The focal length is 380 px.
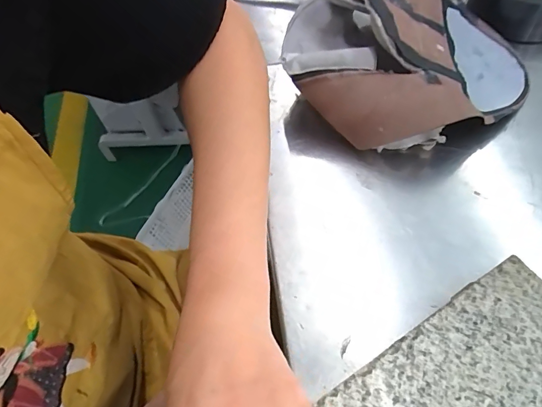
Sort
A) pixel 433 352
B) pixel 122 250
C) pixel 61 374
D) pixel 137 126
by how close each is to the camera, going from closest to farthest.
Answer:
pixel 433 352 < pixel 61 374 < pixel 122 250 < pixel 137 126

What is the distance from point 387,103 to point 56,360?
11.86 inches

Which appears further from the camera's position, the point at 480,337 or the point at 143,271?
the point at 143,271

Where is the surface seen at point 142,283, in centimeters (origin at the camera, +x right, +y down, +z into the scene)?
(-13.9, 8.8, 42.7)

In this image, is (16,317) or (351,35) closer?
(16,317)

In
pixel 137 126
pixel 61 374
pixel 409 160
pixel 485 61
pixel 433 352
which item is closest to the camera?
pixel 433 352

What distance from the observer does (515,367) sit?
219mm

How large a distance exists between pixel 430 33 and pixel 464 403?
0.324 meters

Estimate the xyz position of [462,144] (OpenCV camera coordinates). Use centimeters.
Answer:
(17.7, -5.4, 33.7)

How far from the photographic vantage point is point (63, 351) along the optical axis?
9.90 inches

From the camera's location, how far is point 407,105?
0.308m

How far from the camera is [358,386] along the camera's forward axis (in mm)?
224

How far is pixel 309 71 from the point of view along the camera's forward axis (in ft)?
1.082

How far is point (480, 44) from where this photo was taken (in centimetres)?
39.6

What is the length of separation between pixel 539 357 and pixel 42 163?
0.311 metres

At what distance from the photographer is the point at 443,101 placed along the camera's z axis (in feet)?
1.008

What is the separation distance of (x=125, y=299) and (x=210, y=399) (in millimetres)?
235

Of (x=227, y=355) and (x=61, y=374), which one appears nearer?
(x=227, y=355)

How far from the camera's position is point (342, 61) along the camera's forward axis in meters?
0.328

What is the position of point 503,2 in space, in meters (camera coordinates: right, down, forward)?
(0.254, -0.218, 0.402)

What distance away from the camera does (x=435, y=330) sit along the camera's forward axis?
237 mm

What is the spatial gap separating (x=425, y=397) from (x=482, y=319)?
0.064 m

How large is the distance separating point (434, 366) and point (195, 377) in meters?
0.145
